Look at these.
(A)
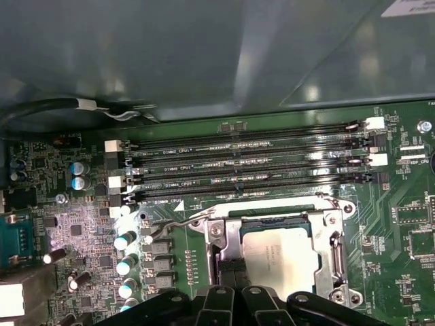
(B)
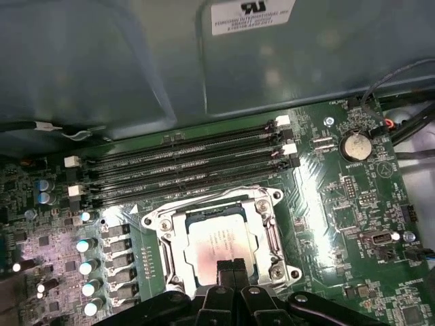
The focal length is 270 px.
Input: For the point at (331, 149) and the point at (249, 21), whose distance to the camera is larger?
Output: the point at (331, 149)
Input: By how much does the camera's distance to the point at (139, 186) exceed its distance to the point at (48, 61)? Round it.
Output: 0.09 metres
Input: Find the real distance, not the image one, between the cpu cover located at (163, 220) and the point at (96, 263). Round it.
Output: 0.06 metres
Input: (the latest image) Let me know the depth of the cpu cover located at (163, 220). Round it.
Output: 0.19 metres
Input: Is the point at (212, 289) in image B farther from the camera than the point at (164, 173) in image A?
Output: nope
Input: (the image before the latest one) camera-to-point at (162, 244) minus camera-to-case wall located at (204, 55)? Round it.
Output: 0.07 metres
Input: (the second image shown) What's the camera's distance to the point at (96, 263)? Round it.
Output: 0.19 metres
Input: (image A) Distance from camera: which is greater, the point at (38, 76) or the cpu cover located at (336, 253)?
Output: the cpu cover located at (336, 253)
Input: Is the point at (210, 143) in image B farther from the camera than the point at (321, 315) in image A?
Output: yep
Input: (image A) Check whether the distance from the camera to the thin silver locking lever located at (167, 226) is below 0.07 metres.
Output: nope
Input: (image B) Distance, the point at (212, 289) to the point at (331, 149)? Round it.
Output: 0.14 metres
